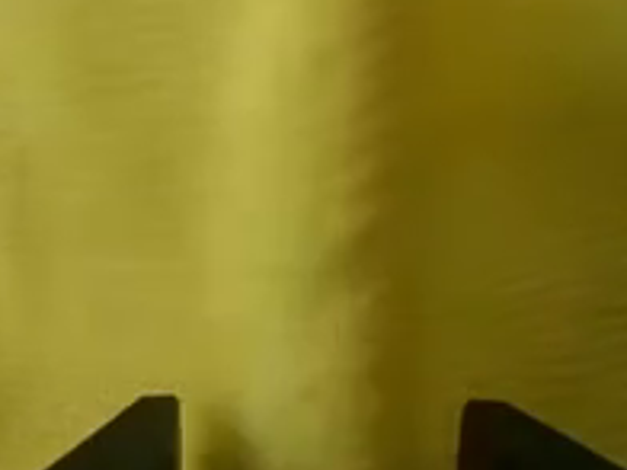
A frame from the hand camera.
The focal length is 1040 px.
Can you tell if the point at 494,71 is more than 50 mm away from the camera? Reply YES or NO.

YES.

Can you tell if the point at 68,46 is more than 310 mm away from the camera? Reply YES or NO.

NO.

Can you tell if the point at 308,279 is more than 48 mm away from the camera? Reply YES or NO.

YES.

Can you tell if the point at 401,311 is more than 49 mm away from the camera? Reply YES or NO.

YES.

